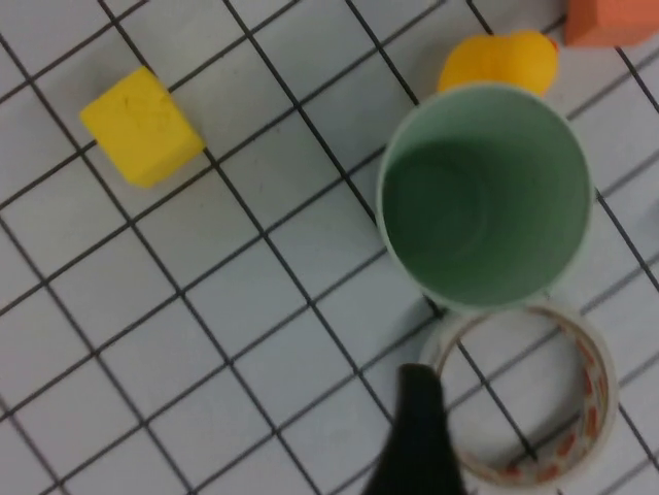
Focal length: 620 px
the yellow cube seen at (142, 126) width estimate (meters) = 0.038
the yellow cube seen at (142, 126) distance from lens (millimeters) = 280
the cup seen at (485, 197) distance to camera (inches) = 11.9
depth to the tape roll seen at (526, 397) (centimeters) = 31.2
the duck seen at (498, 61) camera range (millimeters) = 275
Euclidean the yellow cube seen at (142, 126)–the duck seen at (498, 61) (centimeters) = 15.9
